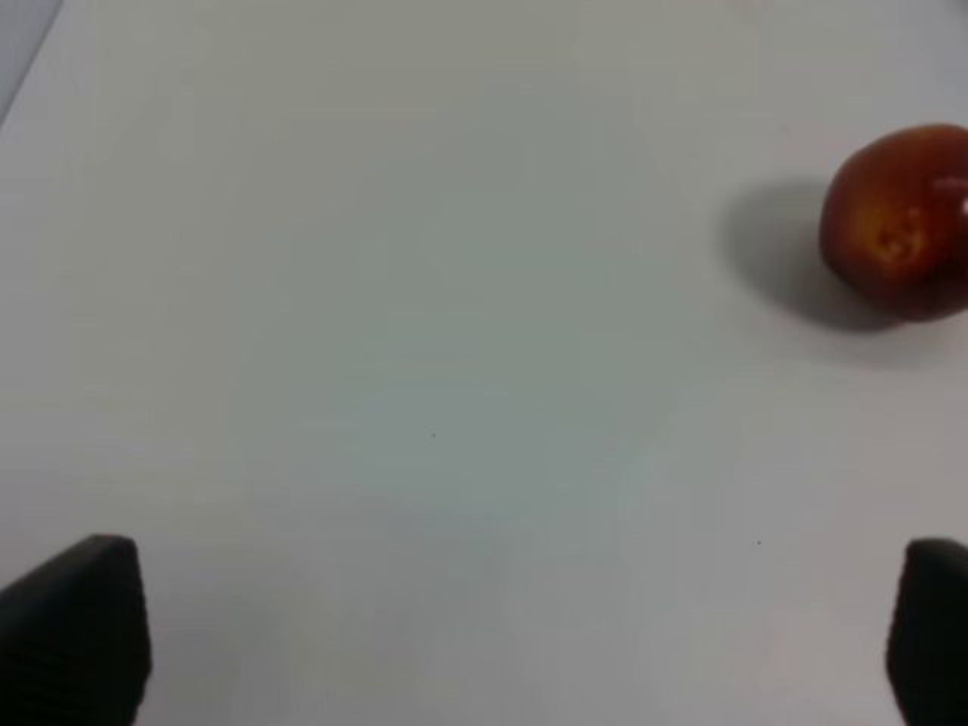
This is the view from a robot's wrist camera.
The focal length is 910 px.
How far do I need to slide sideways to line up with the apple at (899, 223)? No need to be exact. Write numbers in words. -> fifteen centimetres to the right
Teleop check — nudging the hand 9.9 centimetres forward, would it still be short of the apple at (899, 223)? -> yes
